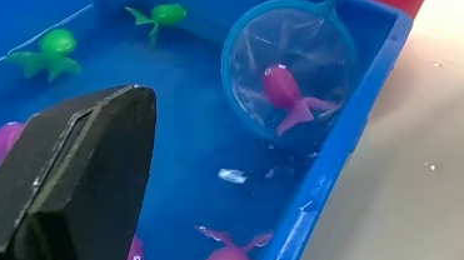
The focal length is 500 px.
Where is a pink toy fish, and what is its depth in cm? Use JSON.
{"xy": [282, 88], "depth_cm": 25.2}
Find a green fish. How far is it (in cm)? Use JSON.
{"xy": [59, 41], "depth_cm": 27.0}
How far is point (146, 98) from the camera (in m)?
0.09
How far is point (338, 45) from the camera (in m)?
0.26
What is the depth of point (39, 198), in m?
0.06
